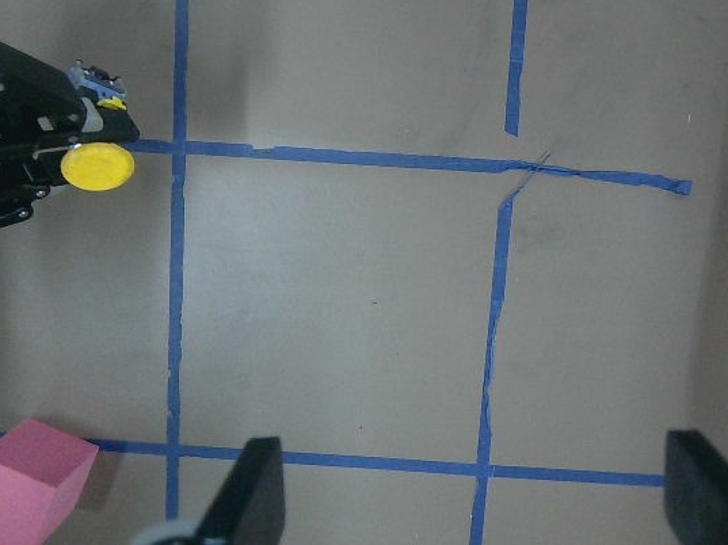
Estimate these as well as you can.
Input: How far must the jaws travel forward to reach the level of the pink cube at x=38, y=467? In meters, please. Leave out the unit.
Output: 0.269
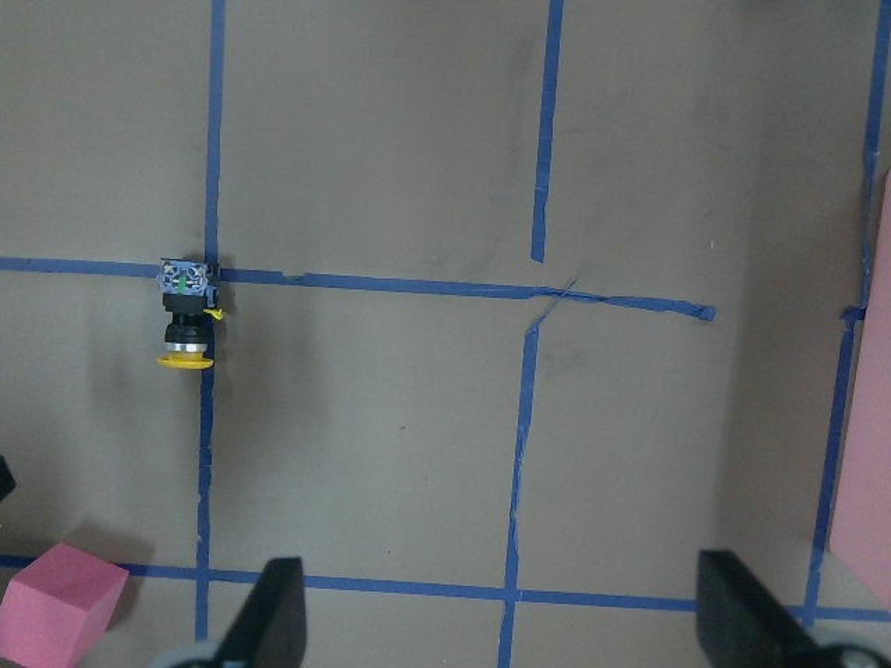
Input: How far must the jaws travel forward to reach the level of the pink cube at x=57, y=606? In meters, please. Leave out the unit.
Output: 0.272
